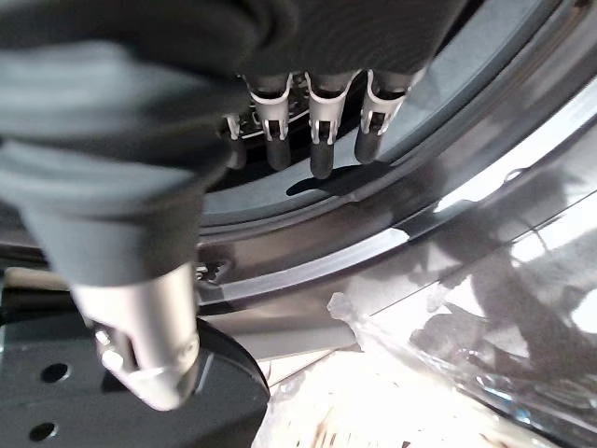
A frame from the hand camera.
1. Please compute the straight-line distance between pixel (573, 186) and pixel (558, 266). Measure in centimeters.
6 cm
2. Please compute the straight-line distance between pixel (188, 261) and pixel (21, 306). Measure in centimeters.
7 cm
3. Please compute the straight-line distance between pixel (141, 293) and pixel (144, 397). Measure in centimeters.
4 cm
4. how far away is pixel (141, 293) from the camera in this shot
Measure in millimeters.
64 mm
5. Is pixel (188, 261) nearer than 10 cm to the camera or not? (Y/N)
Y
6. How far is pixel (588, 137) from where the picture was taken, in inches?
6 in
